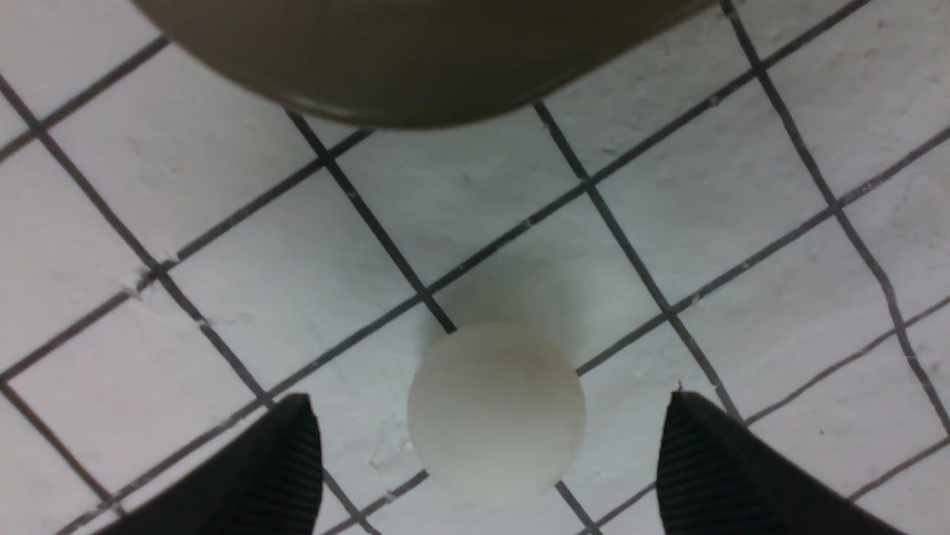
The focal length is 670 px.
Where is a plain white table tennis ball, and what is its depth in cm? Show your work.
Pixel: (496, 394)
Endpoints: (420, 369), (574, 457)
Span in pixels = √((574 − 420)² + (457 − 369)²) = 177 px
True span ≈ 3.7 cm
Distance from the camera = focal length × true span ÷ span in pixels = 670 × 3.7 ÷ 177 = 14.0 cm
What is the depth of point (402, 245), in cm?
15.7
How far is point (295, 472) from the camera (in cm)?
10.2
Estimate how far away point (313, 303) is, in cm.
15.9
